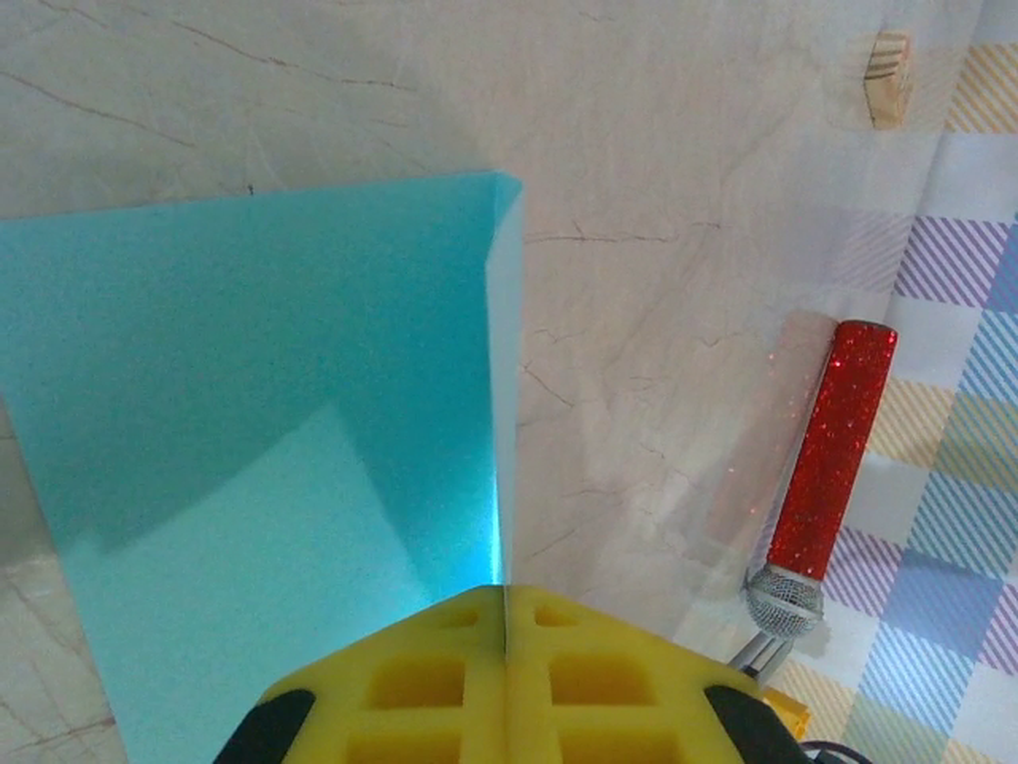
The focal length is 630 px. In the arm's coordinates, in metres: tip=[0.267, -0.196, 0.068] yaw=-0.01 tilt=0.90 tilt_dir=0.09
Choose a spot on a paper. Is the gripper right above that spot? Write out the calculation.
Paper: at (263, 428)
Where the gripper would land: (305, 509)
Gap right in the picture ≈ -0.006 m
Gap up in the picture ≈ 0.020 m
Picture right, in the arm's axes = (cos(yaw), sin(yaw)) = (cos(-0.01), sin(-0.01)) = (1.000, -0.010)
Picture up, in the arm's axes = (-sin(yaw), cos(yaw)) = (0.010, 1.000)
Move = gap right * picture right + gap up * picture up = -0.006 * (1.000, -0.010) + 0.020 * (0.010, 1.000) = (-0.006, 0.020) m
New position = tip + move = (0.267, -0.196) + (-0.006, 0.020) = (0.261, -0.176) m
Length of the move = sqrt((-0.006)^2 + 0.020^2) = 0.021 m
Lined up (within 0.02 m)? 0.021 >= 0.02, so no
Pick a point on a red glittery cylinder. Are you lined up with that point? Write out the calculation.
Red glittery cylinder: at (856, 370)
Where the gripper would land: (305, 509)
Gap right in the picture ≈ 0.421 m
Gap up in the picture ≈ -0.088 m, after correcting for the viewing angle (in raw pixels, the point is above the landing spot)
Picture right, in the arm's axes = (cos(yaw), sin(yaw)) = (cos(-0.01), sin(-0.01)) = (1.000, -0.010)
Picture up, in the arm's axes = (-sin(yaw), cos(yaw)) = (0.010, 1.000)
Move = gap right * picture right + gap up * picture up = 0.421 * (1.000, -0.010) + (-0.088) * (0.010, 1.000) = (0.420, -0.092) m
New position = tip + move = (0.267, -0.196) + (0.420, -0.092) = (0.687, -0.288) m
Length of the move = sqrt(0.420^2 + (-0.092)^2) = 0.430 m
Lined up (within 0.02 m)? 0.430 >= 0.02, so no
